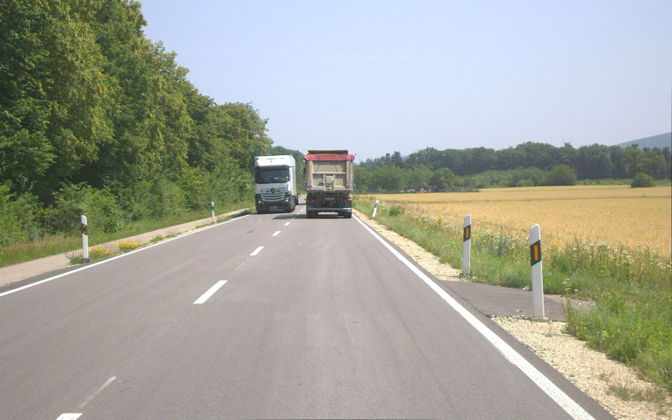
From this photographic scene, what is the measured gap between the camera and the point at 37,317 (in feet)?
49.2

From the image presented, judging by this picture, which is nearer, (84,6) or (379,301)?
(379,301)

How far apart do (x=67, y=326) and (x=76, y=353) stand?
2479mm

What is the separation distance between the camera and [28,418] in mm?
7989

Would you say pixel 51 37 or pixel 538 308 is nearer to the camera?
pixel 538 308

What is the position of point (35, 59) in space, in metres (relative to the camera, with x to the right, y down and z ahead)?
(-11.24, -5.47, 45.15)

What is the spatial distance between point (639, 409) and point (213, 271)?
14368 millimetres

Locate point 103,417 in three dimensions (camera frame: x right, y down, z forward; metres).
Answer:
(-1.52, 1.39, 7.92)

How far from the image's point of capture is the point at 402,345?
11776mm

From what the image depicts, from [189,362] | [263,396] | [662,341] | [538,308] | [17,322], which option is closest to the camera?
[263,396]

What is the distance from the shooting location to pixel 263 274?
21107mm

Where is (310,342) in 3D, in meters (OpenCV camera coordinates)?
(-0.23, 1.35, 11.93)

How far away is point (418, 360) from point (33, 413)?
12.3ft

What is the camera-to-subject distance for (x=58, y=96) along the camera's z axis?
46.5m

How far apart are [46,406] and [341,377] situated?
250 cm

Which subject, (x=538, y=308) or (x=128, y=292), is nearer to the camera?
(x=538, y=308)

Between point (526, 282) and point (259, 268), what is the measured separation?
548 centimetres

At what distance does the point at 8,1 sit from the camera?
42567mm

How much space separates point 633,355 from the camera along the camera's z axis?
37.3ft

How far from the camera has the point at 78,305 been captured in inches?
640

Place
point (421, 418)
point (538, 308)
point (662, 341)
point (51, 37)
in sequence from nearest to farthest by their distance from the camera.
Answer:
point (421, 418) → point (662, 341) → point (538, 308) → point (51, 37)

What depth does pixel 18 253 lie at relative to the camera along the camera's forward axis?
32.9 meters

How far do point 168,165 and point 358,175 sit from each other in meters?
12.6
